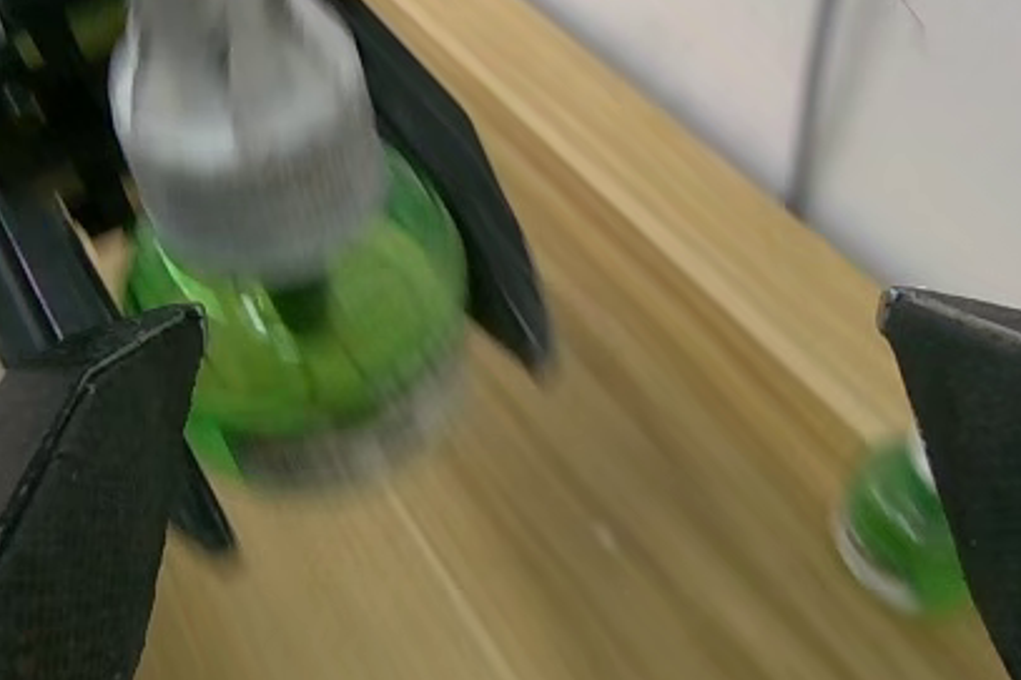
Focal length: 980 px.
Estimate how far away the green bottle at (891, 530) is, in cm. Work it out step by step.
Actual span: about 4.4 cm
Endpoints: (869, 458), (918, 614)
Apparent span = sqrt((918 - 869)^2 + (614 - 458)^2) = 164 px
Distance from the camera = focal length * actual span / apparent span = 980 * 4.4 / 164 = 26.3 cm
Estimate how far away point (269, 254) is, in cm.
10.7
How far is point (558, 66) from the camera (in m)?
0.437
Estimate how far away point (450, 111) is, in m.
0.152
